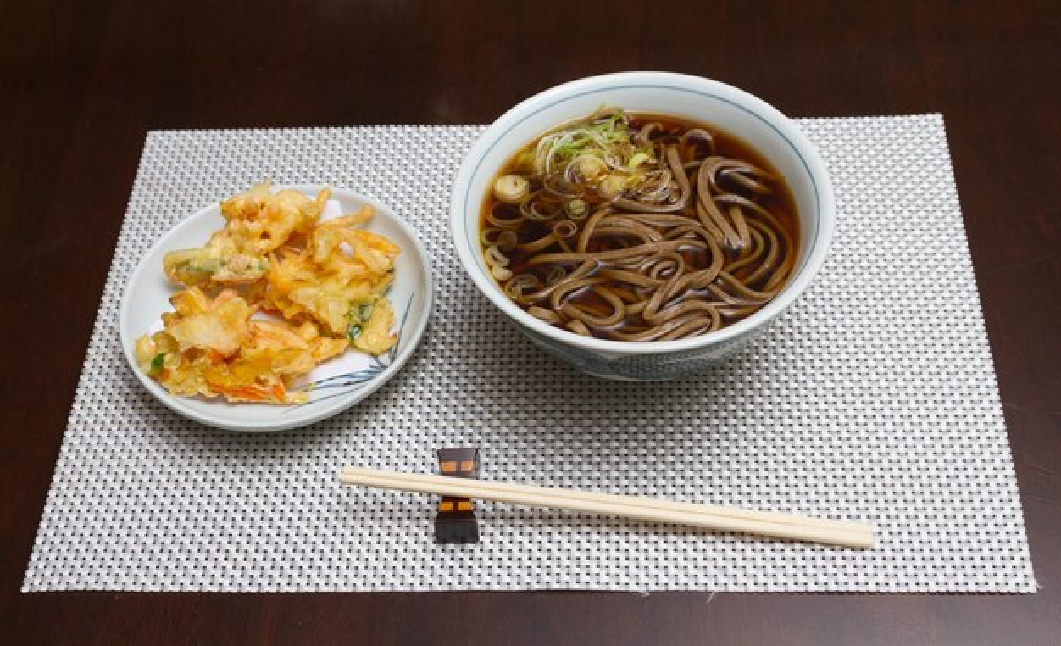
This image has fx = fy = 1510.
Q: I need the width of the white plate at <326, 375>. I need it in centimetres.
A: ~14.8cm
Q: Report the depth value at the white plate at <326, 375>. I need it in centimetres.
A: ~71.4cm
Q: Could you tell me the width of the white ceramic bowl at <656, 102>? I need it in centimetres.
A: ~17.4cm
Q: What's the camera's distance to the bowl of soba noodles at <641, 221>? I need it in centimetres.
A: ~70.5cm
